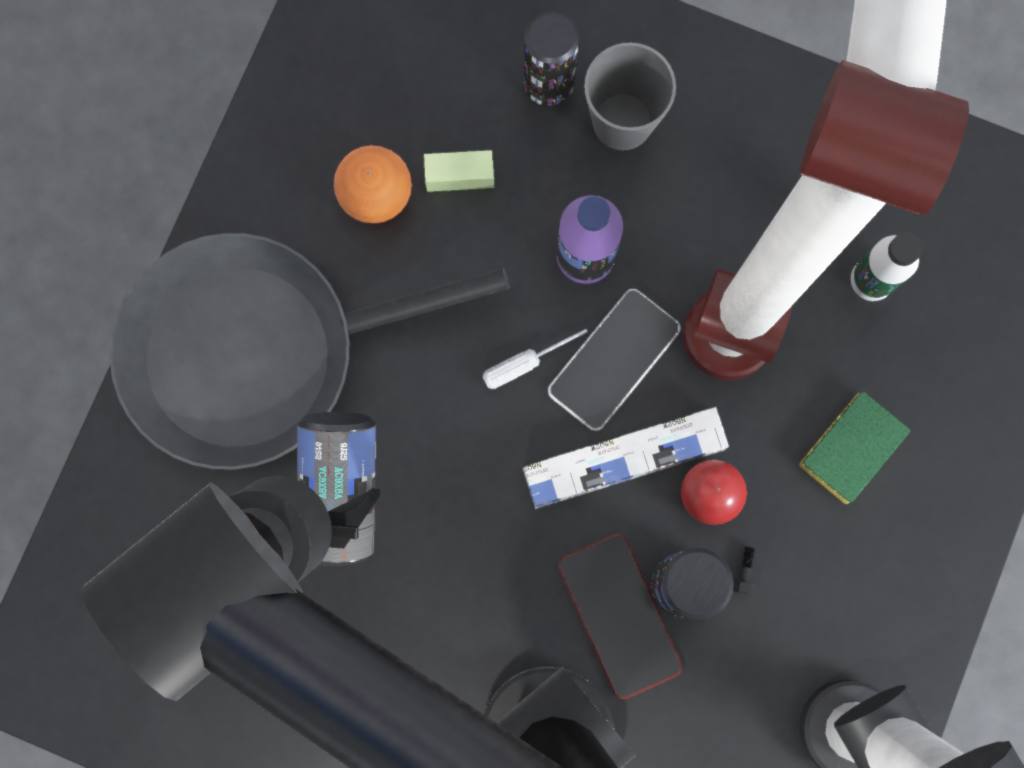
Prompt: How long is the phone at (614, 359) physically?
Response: roughly 0.14m

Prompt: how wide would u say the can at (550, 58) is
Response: roughly 0.05m

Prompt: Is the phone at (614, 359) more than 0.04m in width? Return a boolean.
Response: true

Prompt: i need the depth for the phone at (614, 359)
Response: roughly 1.55m

